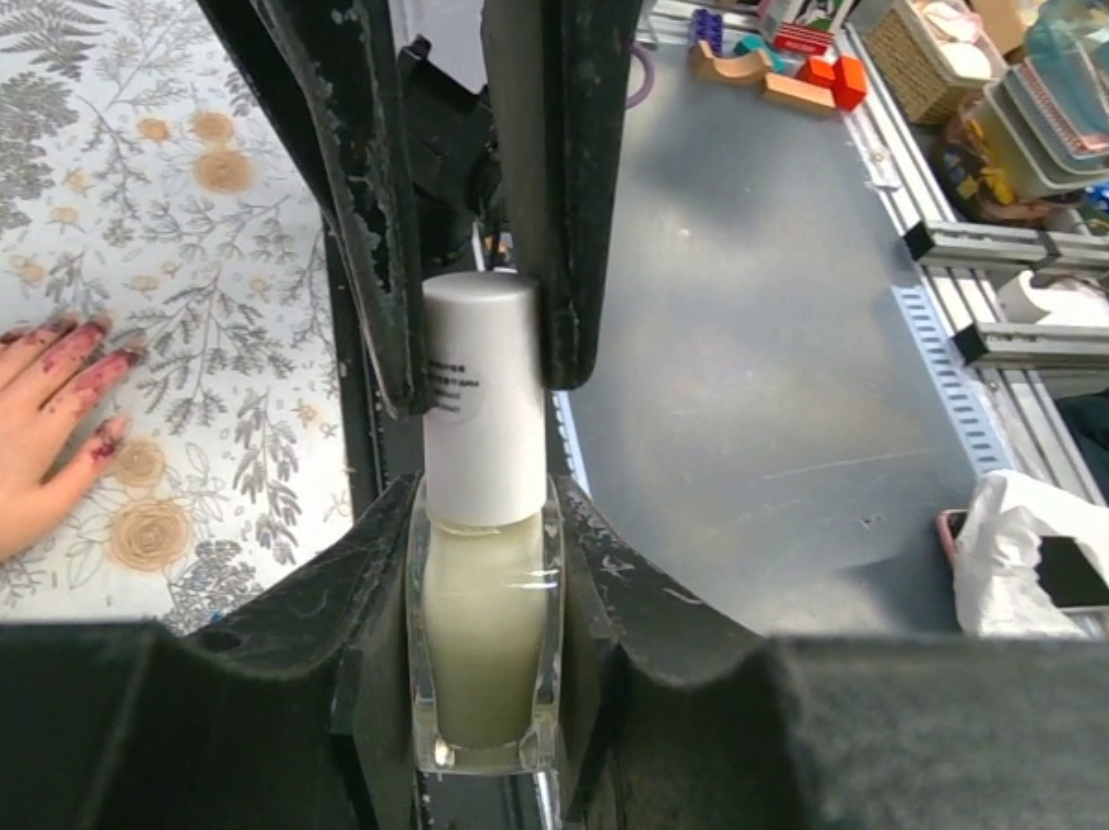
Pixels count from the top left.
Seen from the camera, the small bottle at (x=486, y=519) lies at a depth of 10 cm.
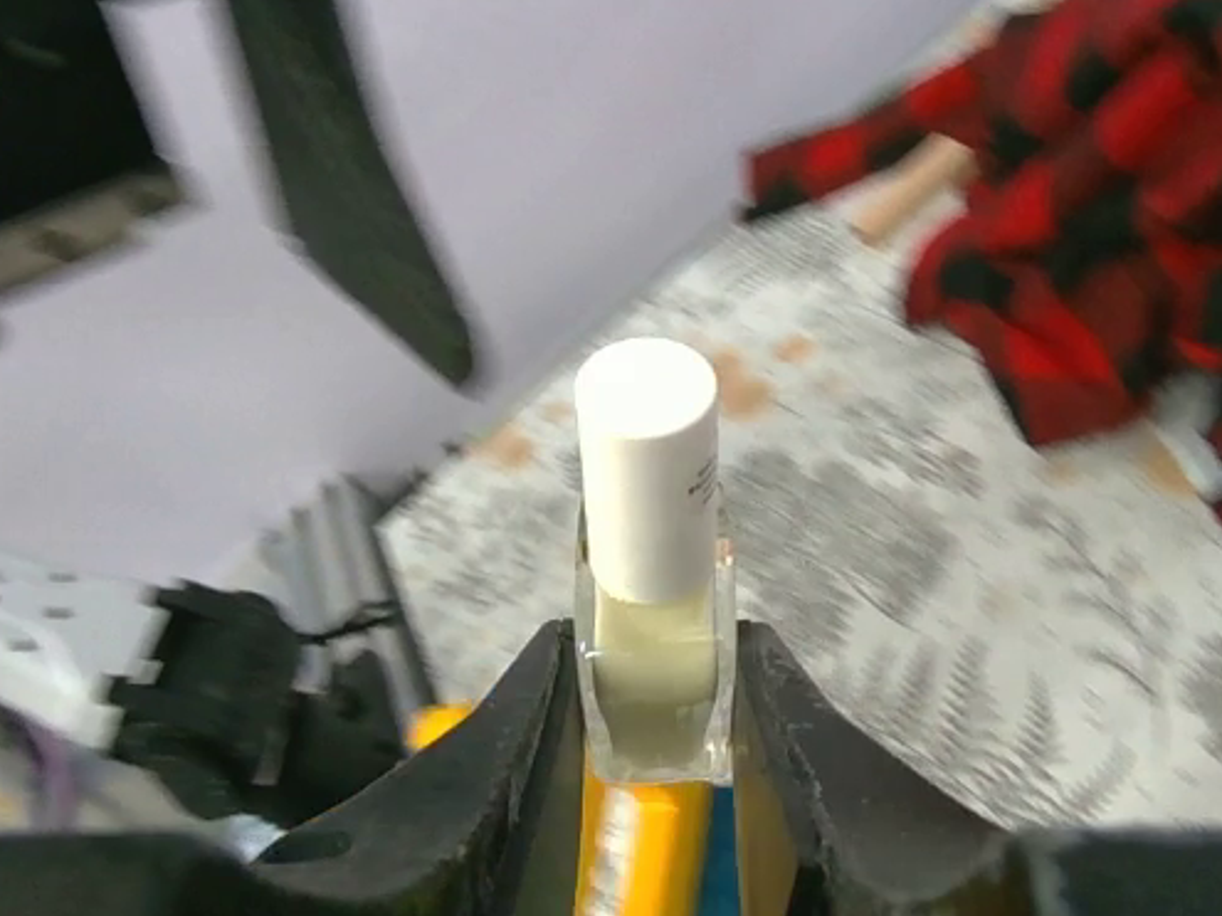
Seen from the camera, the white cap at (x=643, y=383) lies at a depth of 11 cm.
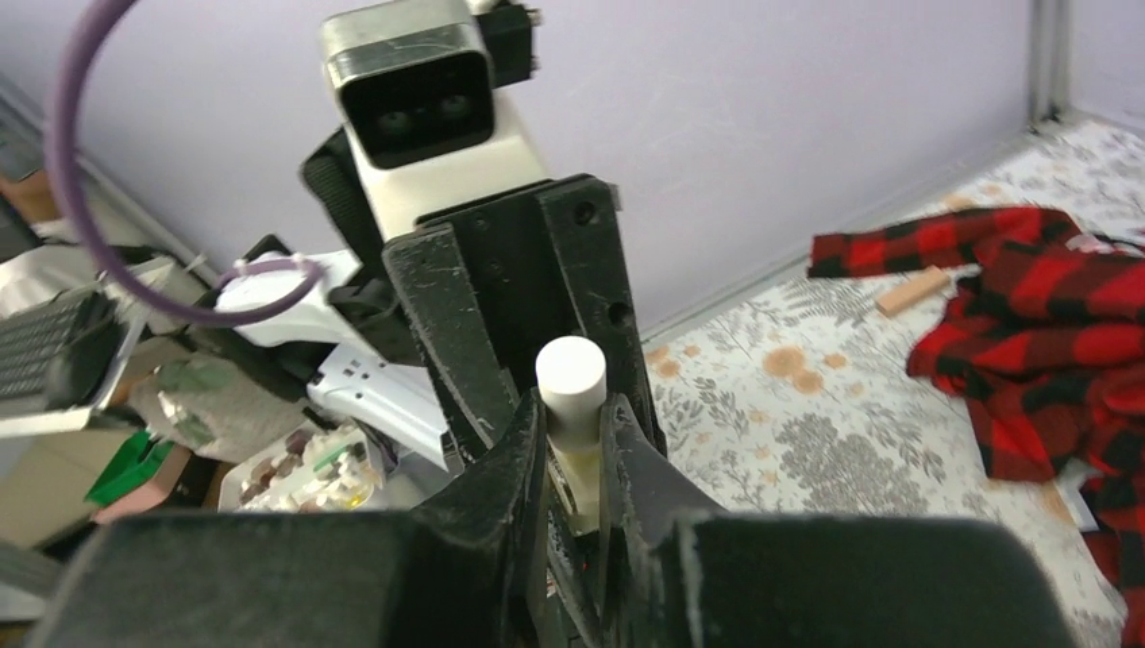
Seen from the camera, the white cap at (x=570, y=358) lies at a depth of 13 cm.
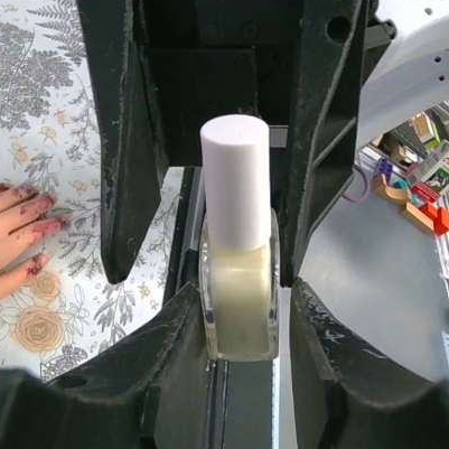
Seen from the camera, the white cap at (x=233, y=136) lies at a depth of 11 cm.
